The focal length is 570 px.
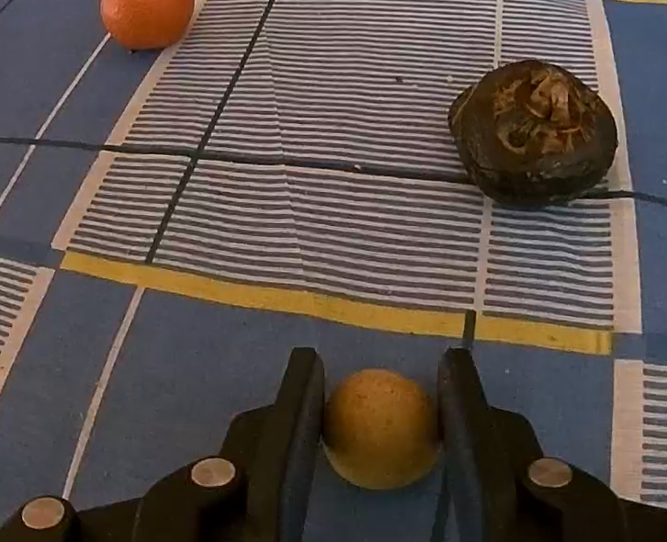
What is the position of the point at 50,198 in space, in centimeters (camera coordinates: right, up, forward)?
(-10.2, 2.3, 18.3)

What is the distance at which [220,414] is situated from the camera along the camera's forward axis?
0.137m

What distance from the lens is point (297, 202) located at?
0.167m

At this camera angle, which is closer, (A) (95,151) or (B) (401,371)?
(B) (401,371)

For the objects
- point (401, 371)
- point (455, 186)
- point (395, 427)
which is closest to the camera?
point (395, 427)

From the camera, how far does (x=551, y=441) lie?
12.1cm

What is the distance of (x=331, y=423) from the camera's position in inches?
4.59

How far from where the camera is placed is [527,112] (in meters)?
0.141

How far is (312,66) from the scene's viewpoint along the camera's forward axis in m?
0.196

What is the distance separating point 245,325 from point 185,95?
0.100 meters

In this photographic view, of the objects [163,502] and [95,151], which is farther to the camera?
[95,151]

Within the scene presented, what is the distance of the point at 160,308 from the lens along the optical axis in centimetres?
15.5

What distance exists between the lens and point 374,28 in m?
0.202

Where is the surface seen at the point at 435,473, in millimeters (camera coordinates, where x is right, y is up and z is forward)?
(22, -47, 122)

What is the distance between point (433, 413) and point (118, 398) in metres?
0.083

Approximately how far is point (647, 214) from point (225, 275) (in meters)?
0.123

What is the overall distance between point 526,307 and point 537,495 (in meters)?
0.071

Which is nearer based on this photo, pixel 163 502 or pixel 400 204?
pixel 163 502

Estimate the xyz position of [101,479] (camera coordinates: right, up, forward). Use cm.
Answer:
(-6.0, -5.5, 13.1)

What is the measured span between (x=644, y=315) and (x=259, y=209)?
113 millimetres

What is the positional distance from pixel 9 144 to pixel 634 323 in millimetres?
232

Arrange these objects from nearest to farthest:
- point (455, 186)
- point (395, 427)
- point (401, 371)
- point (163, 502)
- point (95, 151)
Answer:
point (163, 502), point (395, 427), point (401, 371), point (455, 186), point (95, 151)

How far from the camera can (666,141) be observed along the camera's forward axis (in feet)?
0.514
